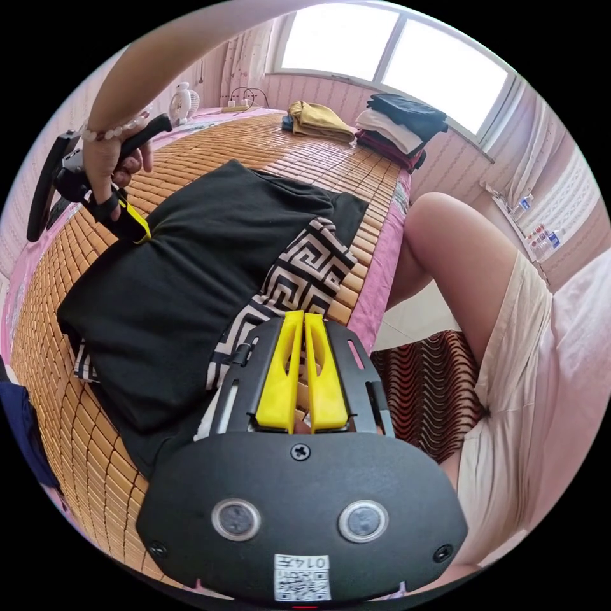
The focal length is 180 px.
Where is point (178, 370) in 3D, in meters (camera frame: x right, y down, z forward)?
(-0.133, 0.061, 0.152)

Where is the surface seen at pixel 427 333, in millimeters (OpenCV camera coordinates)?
(781, 138, 1013)

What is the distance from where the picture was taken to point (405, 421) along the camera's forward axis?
0.352m

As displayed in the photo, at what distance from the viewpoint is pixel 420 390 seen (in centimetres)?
34.4

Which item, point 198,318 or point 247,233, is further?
point 247,233

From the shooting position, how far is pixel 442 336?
0.314 meters

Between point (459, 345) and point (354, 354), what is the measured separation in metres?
0.345

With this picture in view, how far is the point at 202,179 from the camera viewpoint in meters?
0.280

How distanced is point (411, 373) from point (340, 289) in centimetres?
30.6

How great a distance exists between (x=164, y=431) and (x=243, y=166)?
49.9 cm

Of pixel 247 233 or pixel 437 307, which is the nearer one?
pixel 247 233

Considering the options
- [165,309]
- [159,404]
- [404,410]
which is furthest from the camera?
[404,410]

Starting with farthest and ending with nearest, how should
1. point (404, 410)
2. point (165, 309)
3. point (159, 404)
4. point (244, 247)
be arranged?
1. point (404, 410)
2. point (244, 247)
3. point (165, 309)
4. point (159, 404)

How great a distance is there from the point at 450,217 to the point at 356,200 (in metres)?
0.225

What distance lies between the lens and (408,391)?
37.8 cm

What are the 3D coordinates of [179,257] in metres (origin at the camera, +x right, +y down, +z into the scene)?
(-0.177, -0.076, 0.206)

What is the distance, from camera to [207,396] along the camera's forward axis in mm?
157

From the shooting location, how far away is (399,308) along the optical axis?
3.510 feet

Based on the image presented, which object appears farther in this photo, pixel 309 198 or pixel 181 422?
pixel 309 198

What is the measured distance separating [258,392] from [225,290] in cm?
17.5

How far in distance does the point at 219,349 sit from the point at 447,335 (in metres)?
0.404

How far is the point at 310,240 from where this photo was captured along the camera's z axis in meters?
0.237

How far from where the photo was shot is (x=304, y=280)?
0.735 feet
